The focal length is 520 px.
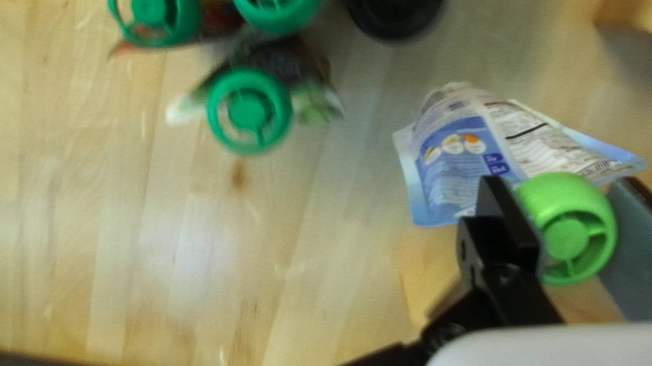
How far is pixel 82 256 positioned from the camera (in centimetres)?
39.9

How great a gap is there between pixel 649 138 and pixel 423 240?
0.177 metres

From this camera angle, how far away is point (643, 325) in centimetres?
9.0

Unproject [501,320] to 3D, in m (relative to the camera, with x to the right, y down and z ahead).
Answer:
(0.037, 0.029, 0.106)

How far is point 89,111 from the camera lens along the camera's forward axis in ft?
1.177

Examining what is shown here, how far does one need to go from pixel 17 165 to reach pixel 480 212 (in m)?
0.335

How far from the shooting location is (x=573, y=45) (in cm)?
34.1

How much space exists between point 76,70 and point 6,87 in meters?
0.047

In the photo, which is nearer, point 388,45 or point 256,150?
point 256,150

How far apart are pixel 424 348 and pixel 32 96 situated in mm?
336

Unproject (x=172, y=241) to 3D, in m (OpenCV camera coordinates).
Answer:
(-0.114, 0.044, 0.395)

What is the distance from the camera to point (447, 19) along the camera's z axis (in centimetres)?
33.5

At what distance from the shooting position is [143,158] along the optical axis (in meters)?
0.371

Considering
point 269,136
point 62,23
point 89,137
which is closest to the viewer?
point 269,136

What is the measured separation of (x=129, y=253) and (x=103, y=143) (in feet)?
0.282

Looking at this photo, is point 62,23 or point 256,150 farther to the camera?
point 62,23

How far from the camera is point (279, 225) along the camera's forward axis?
0.389 m

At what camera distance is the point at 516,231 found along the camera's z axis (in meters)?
0.135

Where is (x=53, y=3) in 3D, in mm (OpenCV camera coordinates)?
(-166, -110, 334)

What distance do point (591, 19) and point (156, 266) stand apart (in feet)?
1.158

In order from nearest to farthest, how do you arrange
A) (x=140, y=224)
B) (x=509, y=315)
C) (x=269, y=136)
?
1. (x=509, y=315)
2. (x=269, y=136)
3. (x=140, y=224)

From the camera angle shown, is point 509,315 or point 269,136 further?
point 269,136

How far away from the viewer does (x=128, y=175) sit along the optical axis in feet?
1.232
